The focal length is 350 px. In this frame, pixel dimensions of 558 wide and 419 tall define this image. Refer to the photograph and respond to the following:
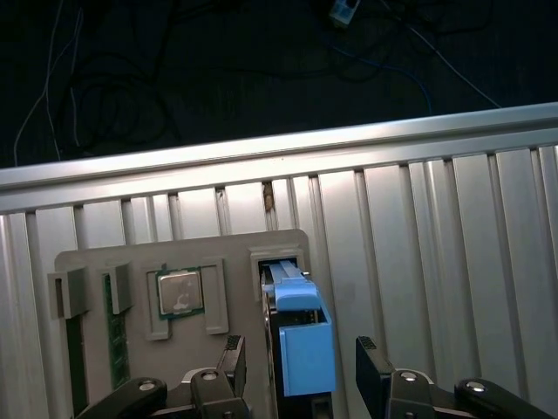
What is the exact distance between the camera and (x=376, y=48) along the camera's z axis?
115.4cm

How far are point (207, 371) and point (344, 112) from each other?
3.729 ft

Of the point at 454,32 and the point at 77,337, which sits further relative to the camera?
the point at 454,32

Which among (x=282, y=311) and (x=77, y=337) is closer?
(x=282, y=311)

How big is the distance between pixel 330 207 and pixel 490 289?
0.158 meters

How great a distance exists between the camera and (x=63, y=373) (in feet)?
0.929

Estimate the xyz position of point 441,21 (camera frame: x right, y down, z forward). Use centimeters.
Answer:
(55.4, -65.6, 116.1)

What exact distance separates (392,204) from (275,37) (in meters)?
1.025

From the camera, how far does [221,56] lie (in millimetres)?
1130

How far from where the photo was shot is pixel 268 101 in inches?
44.72

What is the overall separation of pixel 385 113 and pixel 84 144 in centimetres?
100.0

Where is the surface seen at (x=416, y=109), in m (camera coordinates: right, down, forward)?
(0.463, -0.353, 1.158)

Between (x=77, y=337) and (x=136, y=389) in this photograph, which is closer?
(x=136, y=389)

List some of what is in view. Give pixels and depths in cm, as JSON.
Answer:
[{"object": "processor chip", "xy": [179, 291], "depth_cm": 27.2}, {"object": "disk", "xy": [304, 345], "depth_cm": 13.2}, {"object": "ribbed metal table", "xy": [436, 263], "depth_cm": 29.9}, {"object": "grey holder", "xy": [236, 249], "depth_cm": 28.4}]

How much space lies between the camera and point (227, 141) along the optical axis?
295 millimetres

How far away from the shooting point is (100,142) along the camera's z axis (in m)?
1.114

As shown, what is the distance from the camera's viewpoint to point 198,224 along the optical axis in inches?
11.46

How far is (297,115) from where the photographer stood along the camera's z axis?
1.141 meters
